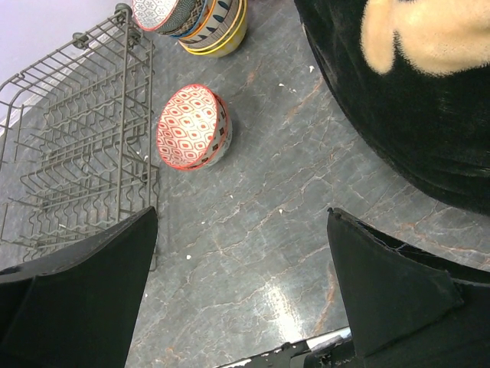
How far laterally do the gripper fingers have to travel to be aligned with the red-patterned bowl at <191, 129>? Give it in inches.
Around 3.1in left.
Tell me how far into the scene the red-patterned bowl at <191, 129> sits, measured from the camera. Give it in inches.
18.1in from the camera.
